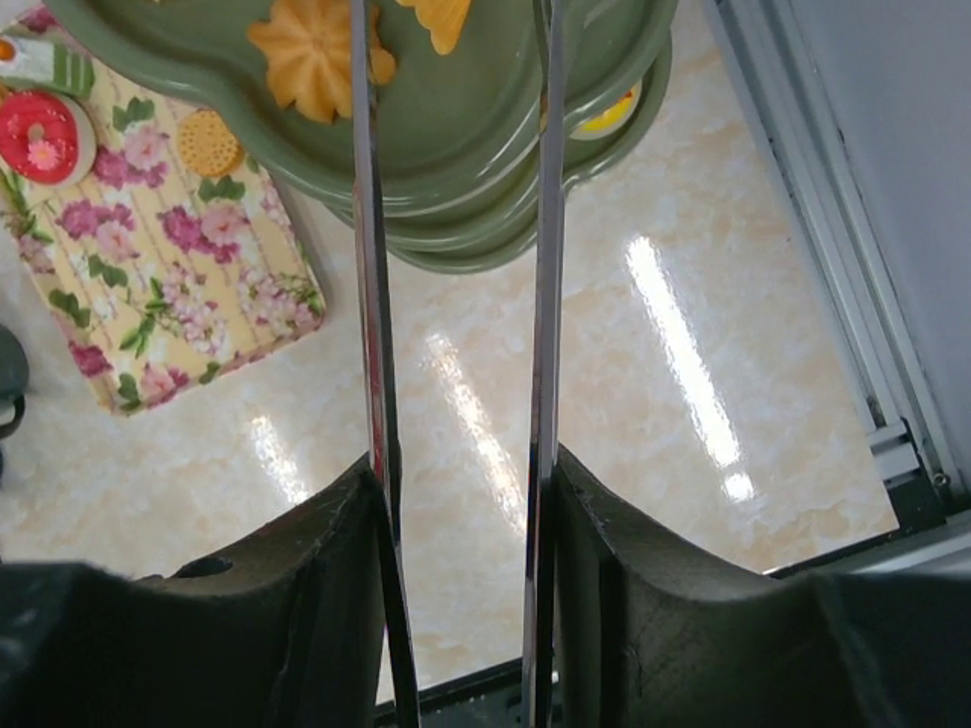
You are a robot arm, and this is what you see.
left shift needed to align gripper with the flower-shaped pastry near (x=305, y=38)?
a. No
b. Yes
b
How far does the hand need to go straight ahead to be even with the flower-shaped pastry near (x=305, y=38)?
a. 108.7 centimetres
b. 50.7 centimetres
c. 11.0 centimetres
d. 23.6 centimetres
c
